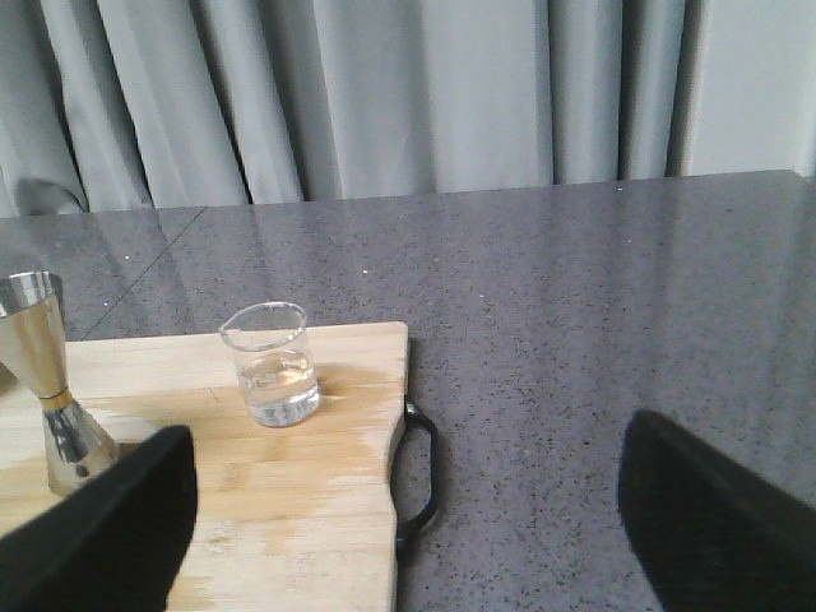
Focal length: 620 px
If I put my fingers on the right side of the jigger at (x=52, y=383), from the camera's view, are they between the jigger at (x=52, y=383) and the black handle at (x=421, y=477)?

yes

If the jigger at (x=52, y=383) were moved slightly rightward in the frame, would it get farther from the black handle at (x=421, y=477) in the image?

no

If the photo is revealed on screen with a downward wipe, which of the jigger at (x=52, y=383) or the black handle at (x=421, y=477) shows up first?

the jigger

